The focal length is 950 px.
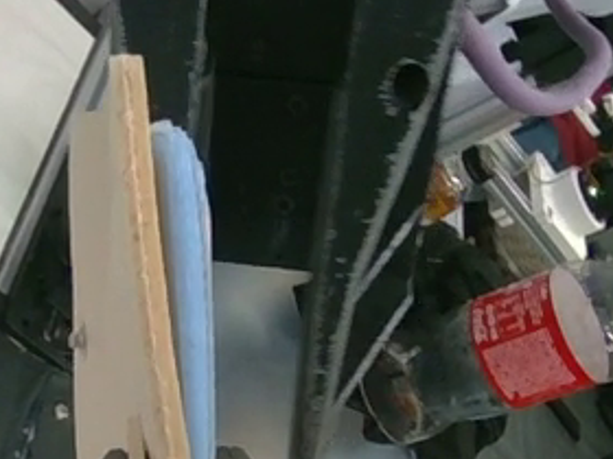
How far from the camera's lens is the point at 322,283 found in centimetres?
17.8

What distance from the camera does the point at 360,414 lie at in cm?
92.4

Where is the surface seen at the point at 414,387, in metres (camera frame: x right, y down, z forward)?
(0.101, 0.152, 0.910)

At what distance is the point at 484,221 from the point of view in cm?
147.7

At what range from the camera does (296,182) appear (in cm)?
22.3

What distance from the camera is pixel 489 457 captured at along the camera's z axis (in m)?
3.04

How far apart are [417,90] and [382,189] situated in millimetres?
21

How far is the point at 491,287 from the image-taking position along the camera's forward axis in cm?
102.1

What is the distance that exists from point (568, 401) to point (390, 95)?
3911 mm

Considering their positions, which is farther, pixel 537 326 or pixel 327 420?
pixel 537 326

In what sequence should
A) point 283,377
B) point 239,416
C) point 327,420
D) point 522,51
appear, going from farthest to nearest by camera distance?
point 283,377 → point 239,416 → point 522,51 → point 327,420

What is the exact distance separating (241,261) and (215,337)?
56.9 cm

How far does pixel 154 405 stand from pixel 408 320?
0.84 meters

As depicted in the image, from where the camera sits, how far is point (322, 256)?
0.18m

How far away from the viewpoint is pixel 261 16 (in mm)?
203

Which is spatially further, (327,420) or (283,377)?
(283,377)

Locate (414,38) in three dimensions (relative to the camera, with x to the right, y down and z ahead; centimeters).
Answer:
(2.0, -3.5, 18.8)
